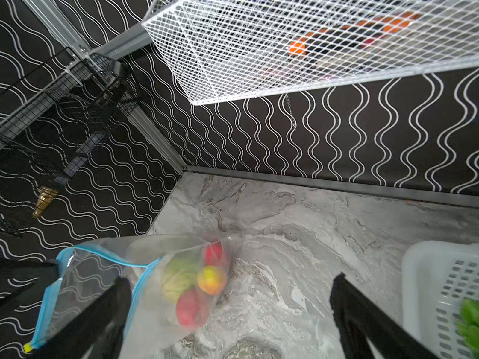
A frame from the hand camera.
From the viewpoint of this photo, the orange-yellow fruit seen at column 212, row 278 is 15.0 in away.
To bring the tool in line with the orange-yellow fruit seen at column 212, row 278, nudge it left.
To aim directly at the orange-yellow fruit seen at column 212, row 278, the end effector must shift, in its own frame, down.
